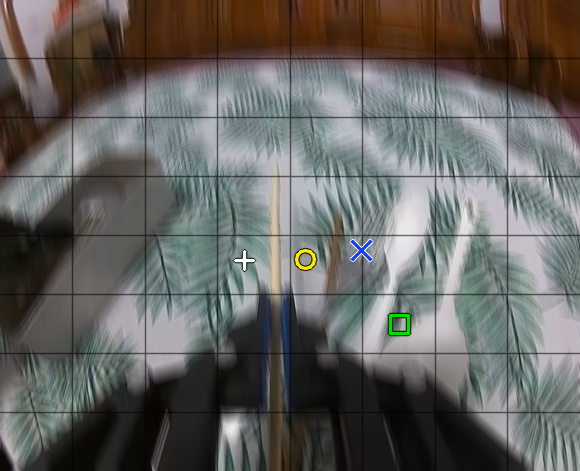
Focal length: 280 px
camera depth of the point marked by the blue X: 19.4cm
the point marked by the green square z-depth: 15.7cm
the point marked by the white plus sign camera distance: 20.6cm
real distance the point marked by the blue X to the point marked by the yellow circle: 4.0cm
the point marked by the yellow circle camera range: 19.9cm
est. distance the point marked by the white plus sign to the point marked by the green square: 11.8cm
